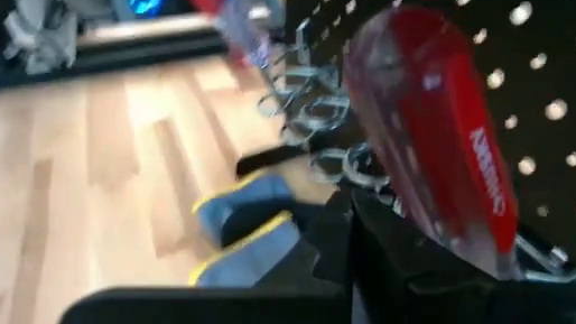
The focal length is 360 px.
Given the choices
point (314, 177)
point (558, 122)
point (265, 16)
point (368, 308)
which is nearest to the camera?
point (368, 308)

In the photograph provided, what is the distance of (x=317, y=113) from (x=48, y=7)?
0.54 metres

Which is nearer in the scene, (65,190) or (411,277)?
(411,277)

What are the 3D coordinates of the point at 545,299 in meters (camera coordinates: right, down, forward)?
(0.025, 0.013, 0.034)

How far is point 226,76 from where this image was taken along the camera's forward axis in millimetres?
487

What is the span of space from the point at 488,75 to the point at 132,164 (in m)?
0.31

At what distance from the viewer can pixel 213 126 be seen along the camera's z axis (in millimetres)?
399

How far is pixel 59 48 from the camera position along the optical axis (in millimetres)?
481

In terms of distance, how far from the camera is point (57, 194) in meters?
0.32

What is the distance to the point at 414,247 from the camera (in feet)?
0.23

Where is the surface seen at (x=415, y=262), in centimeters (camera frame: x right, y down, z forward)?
(2.3, 1.8, 6.5)

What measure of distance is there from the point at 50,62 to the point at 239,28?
36.8cm

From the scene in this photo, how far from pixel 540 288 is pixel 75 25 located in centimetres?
68.0

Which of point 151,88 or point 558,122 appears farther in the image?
point 151,88

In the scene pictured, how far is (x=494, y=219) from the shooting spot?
0.10 meters

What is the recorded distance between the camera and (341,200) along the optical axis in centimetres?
9.9

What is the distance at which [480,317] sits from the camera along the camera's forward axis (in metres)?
0.04
